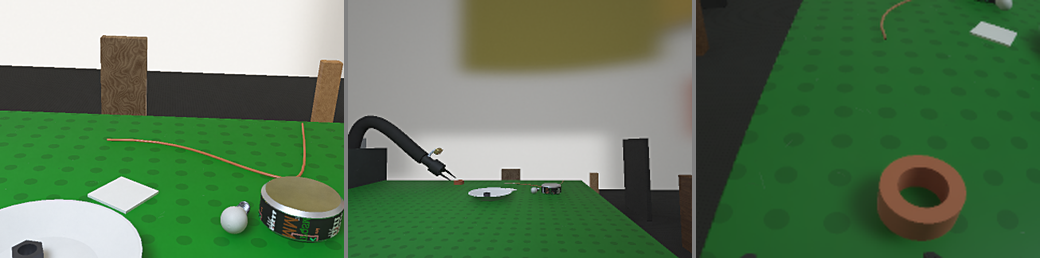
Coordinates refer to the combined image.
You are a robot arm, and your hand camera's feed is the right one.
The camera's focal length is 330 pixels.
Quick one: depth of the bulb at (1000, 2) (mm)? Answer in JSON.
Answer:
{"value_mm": 513}
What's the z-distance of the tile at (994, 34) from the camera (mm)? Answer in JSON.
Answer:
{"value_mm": 425}
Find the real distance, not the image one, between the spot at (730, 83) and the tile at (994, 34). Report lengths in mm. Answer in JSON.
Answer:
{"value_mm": 1842}
